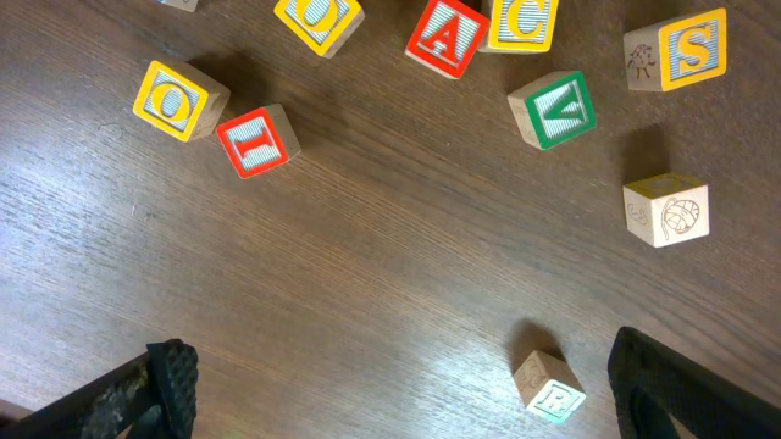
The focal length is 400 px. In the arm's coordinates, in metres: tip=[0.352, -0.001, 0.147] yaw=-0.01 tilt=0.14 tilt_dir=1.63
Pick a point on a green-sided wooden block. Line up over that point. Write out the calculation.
Green-sided wooden block: pixel (552, 105)
Spot straight below the gripper: (392, 194)
Error right in the image ≈ 0.079 m
Error up in the image ≈ 0.055 m
Image right, in the arm's axes = (cos(yaw), sin(yaw)) = (cos(-0.01), sin(-0.01)) = (1.000, -0.010)
Image up, in the arm's axes = (-sin(yaw), cos(yaw)) = (0.010, 1.000)
Move = error right * image right + error up * image up = 0.079 * (1.000, -0.010) + 0.055 * (0.010, 1.000) = (0.080, 0.054) m
Target = tip + move = (0.352, -0.001) + (0.080, 0.054) = (0.432, 0.053) m
Distance to move = sqrt(0.080^2 + 0.054^2) = 0.097 m
Already lined up (within 0.02 m)? 0.097 >= 0.02, so no
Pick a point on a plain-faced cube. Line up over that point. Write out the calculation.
Plain-faced cube: pixel (546, 382)
Spot straight below the gripper: (392, 194)
Error right in the image ≈ 0.101 m
Error up in the image ≈ -0.119 m
Image right, in the arm's axes = (cos(yaw), sin(yaw)) = (cos(-0.01), sin(-0.01)) = (1.000, -0.010)
Image up, in the arm's axes = (-sin(yaw), cos(yaw)) = (0.010, 1.000)
Move = error right * image right + error up * image up = 0.101 * (1.000, -0.010) + (-0.119) * (0.010, 1.000) = (0.100, -0.120) m
Target = tip + move = (0.352, -0.001) + (0.100, -0.120) = (0.452, -0.121) m
Distance to move = sqrt(0.100^2 + (-0.120)^2) = 0.156 m
Already lined up (within 0.02 m)? 0.156 >= 0.02, so no
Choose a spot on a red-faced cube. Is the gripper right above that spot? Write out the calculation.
Red-faced cube: pixel (452, 28)
Spot straight below the gripper: (392, 194)
Error right in the image ≈ 0.027 m
Error up in the image ≈ 0.089 m
Image right, in the arm's axes = (cos(yaw), sin(yaw)) = (cos(-0.01), sin(-0.01)) = (1.000, -0.010)
Image up, in the arm's axes = (-sin(yaw), cos(yaw)) = (0.010, 1.000)
Move = error right * image right + error up * image up = 0.027 * (1.000, -0.010) + 0.089 * (0.010, 1.000) = (0.028, 0.089) m
Target = tip + move = (0.352, -0.001) + (0.028, 0.089) = (0.380, 0.088) m
Distance to move = sqrt(0.028^2 + 0.089^2) = 0.093 m
Lined up (within 0.02 m)? 0.093 >= 0.02, so no
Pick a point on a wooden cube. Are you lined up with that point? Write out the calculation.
Wooden cube: pixel (674, 49)
Spot straight below the gripper: (392, 194)
Error right in the image ≈ 0.133 m
Error up in the image ≈ 0.081 m
Image right, in the arm's axes = (cos(yaw), sin(yaw)) = (cos(-0.01), sin(-0.01)) = (1.000, -0.010)
Image up, in the arm's axes = (-sin(yaw), cos(yaw)) = (0.010, 1.000)
Move = error right * image right + error up * image up = 0.133 * (1.000, -0.010) + 0.081 * (0.010, 1.000) = (0.134, 0.080) m
Target = tip + move = (0.352, -0.001) + (0.134, 0.080) = (0.486, 0.079) m
Distance to move = sqrt(0.134^2 + 0.080^2) = 0.156 m
Lined up (within 0.02 m)? 0.156 >= 0.02, so no
